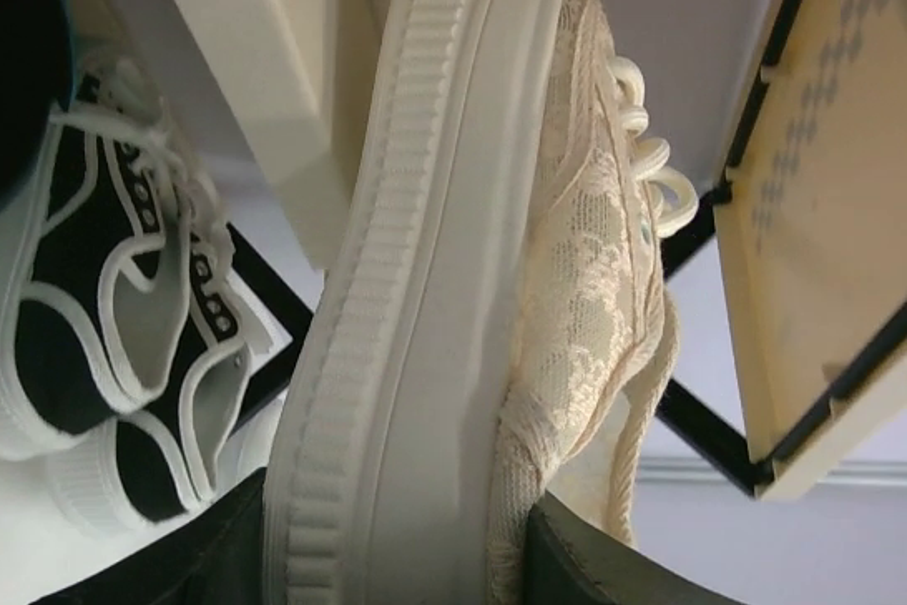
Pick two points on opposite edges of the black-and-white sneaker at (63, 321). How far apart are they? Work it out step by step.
Real size ≈ 20.3 cm
Edges: (11, 458), (154, 89)
Size in pixels = √((154 − 11)² + (458 − 89)²) = 396 px
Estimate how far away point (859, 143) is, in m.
0.284
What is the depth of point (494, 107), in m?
0.139
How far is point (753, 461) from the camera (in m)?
0.387
